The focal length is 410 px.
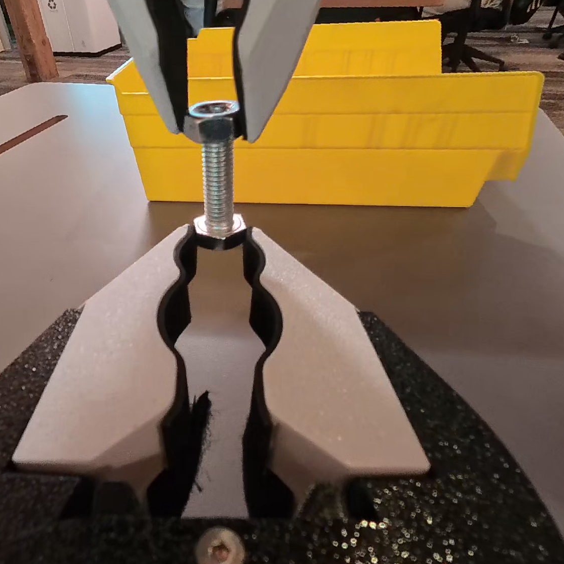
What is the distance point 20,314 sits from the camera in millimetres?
227

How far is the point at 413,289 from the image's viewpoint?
0.889 feet

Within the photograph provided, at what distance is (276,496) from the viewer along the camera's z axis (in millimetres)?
165

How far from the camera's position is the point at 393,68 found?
1.469ft

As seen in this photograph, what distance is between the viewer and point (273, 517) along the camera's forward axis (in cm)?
15.9

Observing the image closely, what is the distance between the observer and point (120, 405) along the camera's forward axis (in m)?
0.069

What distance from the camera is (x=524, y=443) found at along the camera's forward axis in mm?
195

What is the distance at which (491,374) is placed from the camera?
0.223 m

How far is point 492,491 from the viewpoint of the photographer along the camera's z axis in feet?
0.221

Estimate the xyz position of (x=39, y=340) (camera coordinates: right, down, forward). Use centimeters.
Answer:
(-5.2, 1.2, 7.8)
